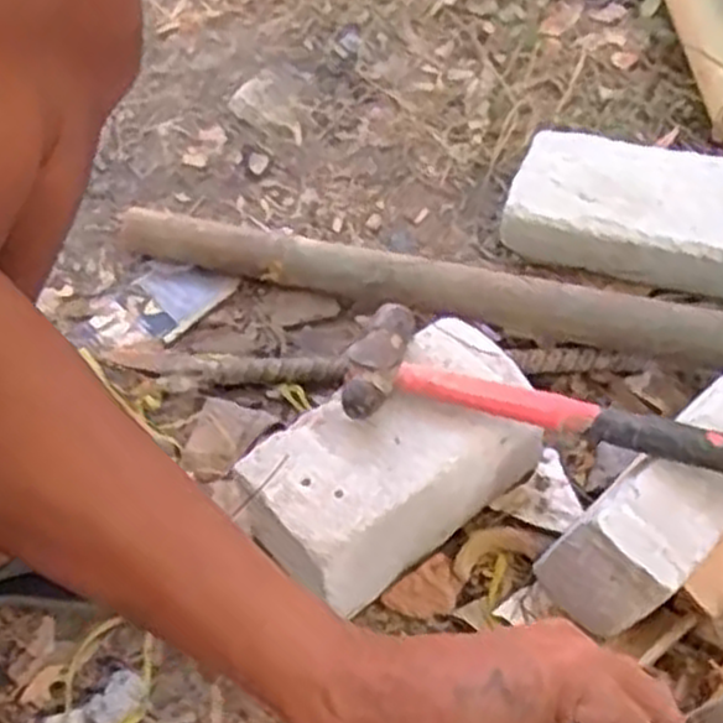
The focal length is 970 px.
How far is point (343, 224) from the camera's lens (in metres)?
0.880

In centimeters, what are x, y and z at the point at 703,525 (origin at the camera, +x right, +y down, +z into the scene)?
(21.3, 10.2, 59.5)

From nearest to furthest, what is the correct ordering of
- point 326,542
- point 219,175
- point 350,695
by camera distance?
point 350,695 → point 326,542 → point 219,175

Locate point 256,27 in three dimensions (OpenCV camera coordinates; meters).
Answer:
(-0.109, -0.348, 1.022)

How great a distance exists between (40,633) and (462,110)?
0.597 meters

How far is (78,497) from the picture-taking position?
38.0 centimetres

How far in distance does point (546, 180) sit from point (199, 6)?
1.505 ft

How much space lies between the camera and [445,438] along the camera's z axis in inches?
24.91

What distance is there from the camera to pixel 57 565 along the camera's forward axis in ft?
1.264

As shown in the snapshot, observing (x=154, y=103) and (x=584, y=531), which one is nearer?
(x=584, y=531)

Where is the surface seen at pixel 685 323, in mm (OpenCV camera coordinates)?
(240, -28, 712)

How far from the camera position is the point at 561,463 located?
73.5 cm

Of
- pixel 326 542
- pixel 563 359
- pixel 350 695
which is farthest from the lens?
pixel 563 359

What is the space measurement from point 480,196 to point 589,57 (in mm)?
200

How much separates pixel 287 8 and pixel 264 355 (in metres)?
0.436

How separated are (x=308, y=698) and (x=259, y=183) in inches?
24.04

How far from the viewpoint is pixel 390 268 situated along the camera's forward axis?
0.781 metres

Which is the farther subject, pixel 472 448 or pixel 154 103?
pixel 154 103

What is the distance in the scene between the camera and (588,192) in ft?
2.595

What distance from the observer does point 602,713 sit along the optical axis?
381mm

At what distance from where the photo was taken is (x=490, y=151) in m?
0.915

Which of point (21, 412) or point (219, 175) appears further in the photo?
point (219, 175)

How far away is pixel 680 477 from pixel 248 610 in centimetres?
32.9
